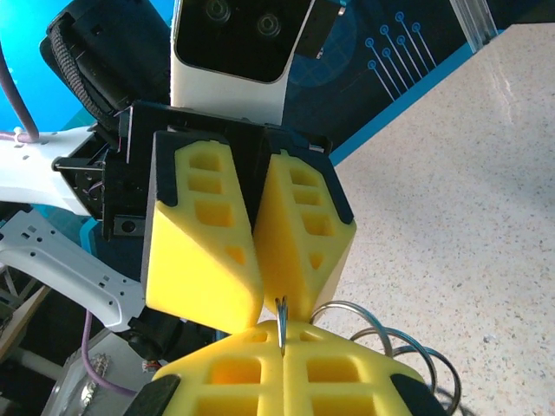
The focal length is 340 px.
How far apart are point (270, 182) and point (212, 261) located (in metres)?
0.048

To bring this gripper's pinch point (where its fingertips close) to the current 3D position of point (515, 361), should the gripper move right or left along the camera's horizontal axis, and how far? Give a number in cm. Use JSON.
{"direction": "right", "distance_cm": 19.6}

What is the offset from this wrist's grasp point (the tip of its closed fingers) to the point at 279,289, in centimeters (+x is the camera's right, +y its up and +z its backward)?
(-0.1, 1.0, -1.3)

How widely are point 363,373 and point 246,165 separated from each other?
10.0 cm

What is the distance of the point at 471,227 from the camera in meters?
0.394

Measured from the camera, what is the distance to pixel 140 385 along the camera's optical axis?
0.617m

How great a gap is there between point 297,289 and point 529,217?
37.0 centimetres

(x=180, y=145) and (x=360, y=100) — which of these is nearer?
(x=180, y=145)

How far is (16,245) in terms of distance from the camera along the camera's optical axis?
1.276 feet

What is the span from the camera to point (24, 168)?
10.47 inches

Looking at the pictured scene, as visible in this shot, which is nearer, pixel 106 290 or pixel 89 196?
pixel 89 196

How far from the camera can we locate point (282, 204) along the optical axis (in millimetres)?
111

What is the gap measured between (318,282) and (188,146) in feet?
0.203

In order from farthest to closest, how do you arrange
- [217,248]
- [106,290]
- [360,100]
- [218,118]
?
1. [360,100]
2. [106,290]
3. [218,118]
4. [217,248]

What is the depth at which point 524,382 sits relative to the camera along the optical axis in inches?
10.52

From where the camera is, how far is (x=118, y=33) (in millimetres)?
176

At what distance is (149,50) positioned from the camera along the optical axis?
7.26 inches

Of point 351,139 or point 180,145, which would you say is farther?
point 351,139

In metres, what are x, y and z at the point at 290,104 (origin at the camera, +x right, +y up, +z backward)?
(0.024, 0.225, -0.714)

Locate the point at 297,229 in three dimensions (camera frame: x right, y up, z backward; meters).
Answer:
(0.006, -0.005, -0.103)

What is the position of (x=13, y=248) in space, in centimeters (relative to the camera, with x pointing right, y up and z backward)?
(-30.6, -4.3, -38.7)

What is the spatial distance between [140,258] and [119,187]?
0.736 meters

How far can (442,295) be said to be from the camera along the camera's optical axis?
36.1 centimetres

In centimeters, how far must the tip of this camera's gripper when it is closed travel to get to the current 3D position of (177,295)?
3.1

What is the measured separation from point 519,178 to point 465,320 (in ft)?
0.624

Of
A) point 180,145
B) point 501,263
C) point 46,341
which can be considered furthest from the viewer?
point 46,341

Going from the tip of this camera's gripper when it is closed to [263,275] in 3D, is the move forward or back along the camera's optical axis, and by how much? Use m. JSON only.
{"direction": "forward", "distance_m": 0.028}
